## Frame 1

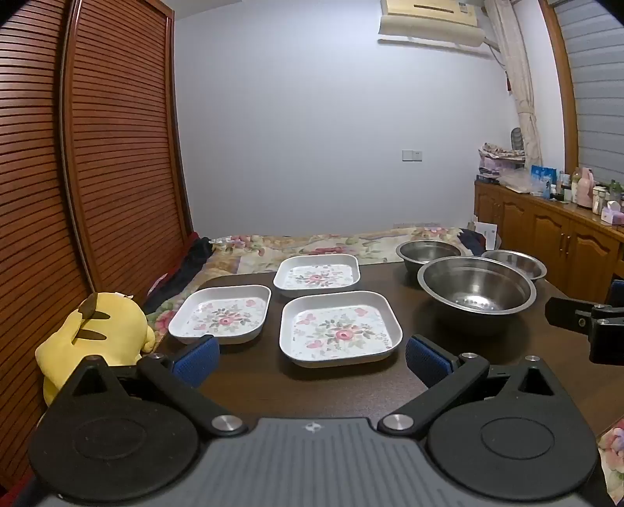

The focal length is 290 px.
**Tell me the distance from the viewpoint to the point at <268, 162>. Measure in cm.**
218

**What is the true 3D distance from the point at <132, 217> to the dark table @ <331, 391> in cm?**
103

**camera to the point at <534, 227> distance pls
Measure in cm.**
144

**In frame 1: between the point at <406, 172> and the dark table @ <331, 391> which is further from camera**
point at <406, 172>

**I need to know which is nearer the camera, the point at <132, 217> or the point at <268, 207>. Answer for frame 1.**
point at <132, 217>

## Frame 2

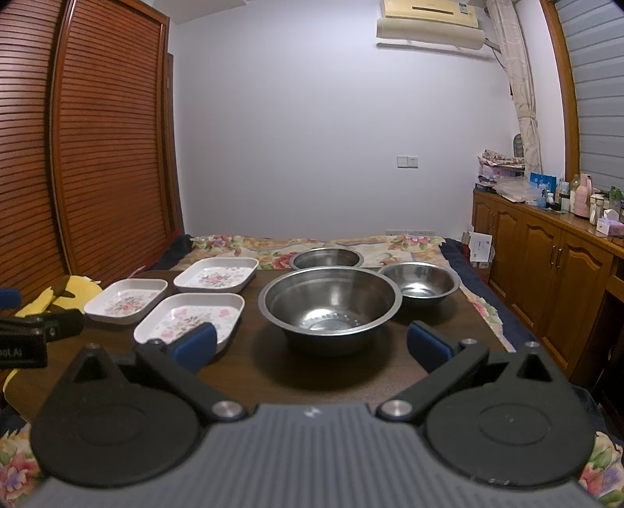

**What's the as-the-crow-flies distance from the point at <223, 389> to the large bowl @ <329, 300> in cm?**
20

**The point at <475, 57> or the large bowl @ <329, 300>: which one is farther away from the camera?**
point at <475, 57>

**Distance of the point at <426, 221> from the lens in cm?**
229

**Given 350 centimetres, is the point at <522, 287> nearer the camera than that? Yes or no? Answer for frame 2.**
Yes

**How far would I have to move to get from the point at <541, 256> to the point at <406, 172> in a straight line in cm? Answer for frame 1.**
126

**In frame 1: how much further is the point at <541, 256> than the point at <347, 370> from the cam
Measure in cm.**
107

